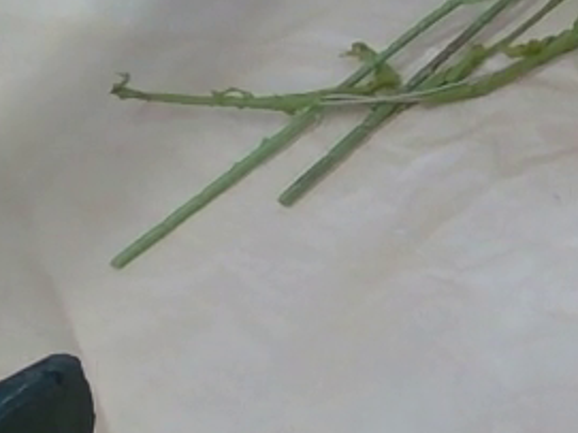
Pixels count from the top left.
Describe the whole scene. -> Several green plant stems lie across each other on a pale, creased surface, reaching in from the upper right. Two have straight, cleanly ended tips, and another is thinner and bent with small curled bits. A dark, rounded object, probably part of the gripper, shows in the lower left corner.
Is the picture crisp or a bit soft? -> The picture is a bit soft, with fine details slightly blurred.
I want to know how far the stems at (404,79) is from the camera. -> ~0.439 m
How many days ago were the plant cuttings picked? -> Can't tell from the photo.
